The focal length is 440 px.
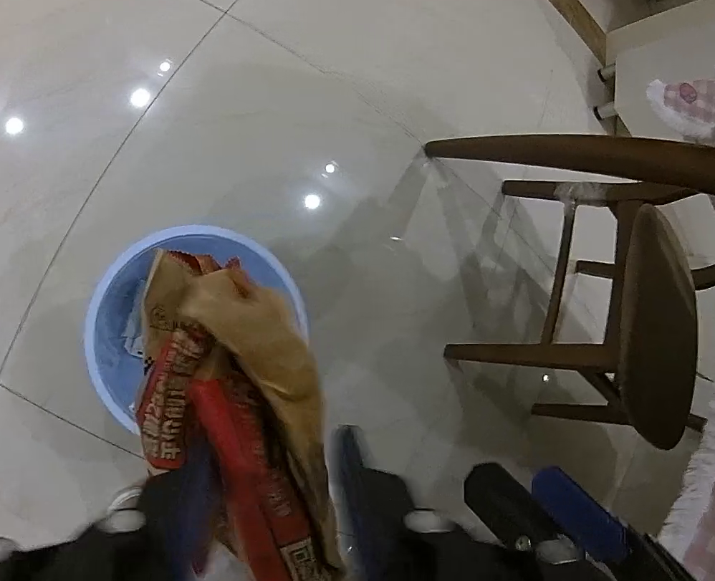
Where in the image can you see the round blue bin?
[101,345]

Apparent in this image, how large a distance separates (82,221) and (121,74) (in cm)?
27.0

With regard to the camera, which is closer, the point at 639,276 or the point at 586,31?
the point at 639,276

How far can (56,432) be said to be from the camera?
1.806 feet

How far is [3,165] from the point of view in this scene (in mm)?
516

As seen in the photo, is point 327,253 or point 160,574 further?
point 327,253

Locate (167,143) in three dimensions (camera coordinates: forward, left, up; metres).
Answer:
(0.652, 0.303, 0.250)

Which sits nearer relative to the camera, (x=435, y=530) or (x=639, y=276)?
(x=435, y=530)

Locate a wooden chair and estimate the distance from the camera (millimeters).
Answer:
[653, 317], 554 millimeters

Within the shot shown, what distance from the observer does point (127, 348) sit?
0.57 m

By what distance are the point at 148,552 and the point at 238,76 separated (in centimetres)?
79.9

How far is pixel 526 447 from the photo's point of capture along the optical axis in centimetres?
105.0

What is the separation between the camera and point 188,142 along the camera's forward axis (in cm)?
67.0

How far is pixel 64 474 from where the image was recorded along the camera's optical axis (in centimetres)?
55.0

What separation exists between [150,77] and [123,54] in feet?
0.24

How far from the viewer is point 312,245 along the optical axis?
2.529 feet

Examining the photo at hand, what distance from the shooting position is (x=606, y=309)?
1261mm

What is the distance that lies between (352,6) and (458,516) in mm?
1186

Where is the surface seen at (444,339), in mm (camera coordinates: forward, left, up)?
(909, -184, -100)
